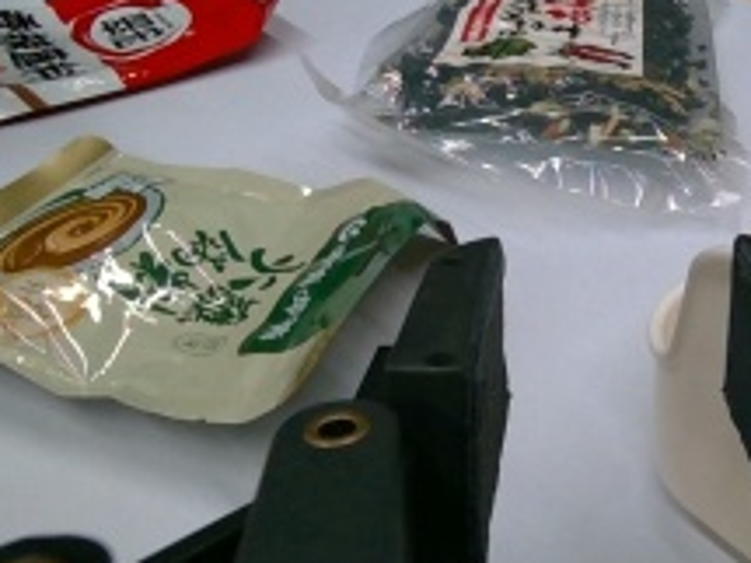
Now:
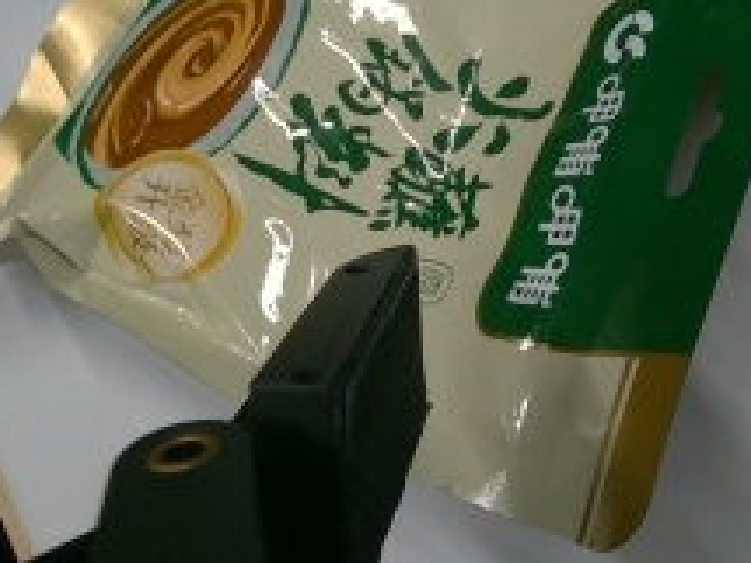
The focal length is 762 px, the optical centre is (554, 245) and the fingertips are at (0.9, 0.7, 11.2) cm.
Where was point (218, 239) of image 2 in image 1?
[70, 316]
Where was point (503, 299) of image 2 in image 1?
[256, 340]
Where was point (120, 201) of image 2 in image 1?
[6, 289]
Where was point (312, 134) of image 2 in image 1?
[149, 272]
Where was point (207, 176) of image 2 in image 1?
[72, 283]
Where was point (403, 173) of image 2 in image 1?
[204, 296]
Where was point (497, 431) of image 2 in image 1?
[238, 389]
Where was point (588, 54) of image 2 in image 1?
[329, 241]
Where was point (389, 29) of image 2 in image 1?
[212, 226]
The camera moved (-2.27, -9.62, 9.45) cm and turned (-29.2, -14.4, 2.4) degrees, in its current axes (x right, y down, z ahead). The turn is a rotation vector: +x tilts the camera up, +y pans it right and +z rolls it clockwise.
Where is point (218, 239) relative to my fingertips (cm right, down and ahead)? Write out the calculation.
Same point in image 1: (70, 316)
Lens distortion: small
Without the rotation = (70, 316) rotated by (29.2, 14.4, -2.4) degrees = (278, -62)
Parallax in y = -62 - 239 = -301 px
Pixels from centre = -62 - 245 = -307 px
Depth = (focal length * move down - pixels from centre * move ahead) / parallax = (762 * (-9.62) - (-307) * 9.45) / (-301) = (-7330.44 - (-2901.15)) / (-301) = -4429.29 / (-301) = 14.7 cm
Right of the camera = (x - centre x) * depth / focal length = (218 - 554) * 14.7 / 762 = -6.5 cm
Down from the camera = (y - centre y) * depth / focal length = (239 - 245) * 14.7 / 762 = -0.1 cm
Offset = (right, down, depth) - fingertips = (-6.5, -0.1, 14.7) - (0.9, 0.7, 11.2) = (-7.4, -0.8, 3.5) cm
If I closed now, would that point be between the fingertips? no
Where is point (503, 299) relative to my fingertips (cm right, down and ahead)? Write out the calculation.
Same point in image 1: (256, 340)
Lens distortion: small
Without the rotation = (256, 340) rotated by (29.2, 14.4, -2.4) degrees = (448, -51)
Parallax in y = -51 - 299 = -350 px
Pixels from centre = -51 - 245 = -296 px
Depth = (focal length * move down - pixels from centre * move ahead) / parallax = (762 * (-9.62) - (-296) * 9.45) / (-350) = (-7330.44 - (-2797.2)) / (-350) = -4533.24 / (-350) = 13.0 cm
Right of the camera = (x - centre x) * depth / focal length = (503 - 554) * 13.0 / 762 = -0.9 cm
Down from the camera = (y - centre y) * depth / focal length = (299 - 245) * 13.0 / 762 = 0.9 cm
Offset = (right, down, depth) - fingertips = (-0.9, 0.9, 13.0) - (0.9, 0.7, 11.2) = (-1.8, 0.2, 1.8) cm
If I closed now, would that point be between the fingertips? no
